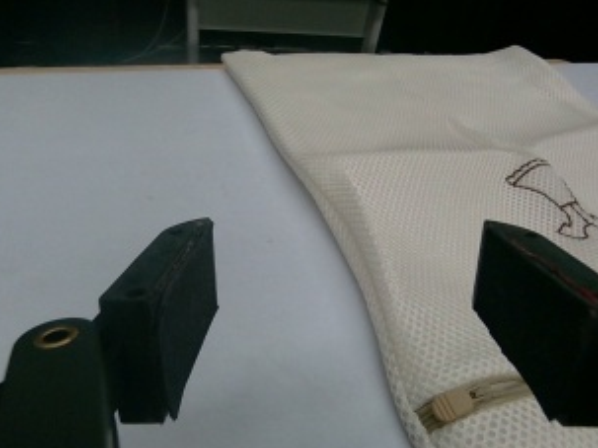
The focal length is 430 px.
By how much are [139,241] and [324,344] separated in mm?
118

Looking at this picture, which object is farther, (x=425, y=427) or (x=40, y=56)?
(x=40, y=56)

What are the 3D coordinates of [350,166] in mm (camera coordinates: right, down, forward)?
(34, -38, 284)

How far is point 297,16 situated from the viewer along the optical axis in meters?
1.61

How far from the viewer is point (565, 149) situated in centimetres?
35.8

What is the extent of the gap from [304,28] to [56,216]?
160.4 cm

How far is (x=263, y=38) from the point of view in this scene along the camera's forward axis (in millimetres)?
1623

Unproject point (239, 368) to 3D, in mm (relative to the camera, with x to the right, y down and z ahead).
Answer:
(-27, 66, 196)

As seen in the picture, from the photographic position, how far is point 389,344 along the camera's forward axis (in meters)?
0.21

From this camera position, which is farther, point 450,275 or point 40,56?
point 40,56

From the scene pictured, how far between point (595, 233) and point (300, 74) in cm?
28.7

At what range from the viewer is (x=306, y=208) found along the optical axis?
28.3cm

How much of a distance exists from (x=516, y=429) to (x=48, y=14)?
1602 millimetres

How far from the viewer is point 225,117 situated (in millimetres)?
347

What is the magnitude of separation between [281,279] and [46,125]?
21.1cm

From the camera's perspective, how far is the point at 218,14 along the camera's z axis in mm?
1498

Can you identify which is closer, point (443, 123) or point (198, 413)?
point (198, 413)

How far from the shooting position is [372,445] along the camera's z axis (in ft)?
0.59

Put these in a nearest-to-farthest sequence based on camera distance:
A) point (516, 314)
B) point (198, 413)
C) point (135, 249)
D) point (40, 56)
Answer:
point (516, 314) < point (198, 413) < point (135, 249) < point (40, 56)

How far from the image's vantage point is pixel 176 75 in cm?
38.6

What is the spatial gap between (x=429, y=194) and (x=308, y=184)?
8.3cm

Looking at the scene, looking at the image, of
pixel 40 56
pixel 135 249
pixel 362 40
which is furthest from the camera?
pixel 362 40

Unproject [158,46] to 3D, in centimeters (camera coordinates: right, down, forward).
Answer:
(-49.7, -63.1, 152.6)
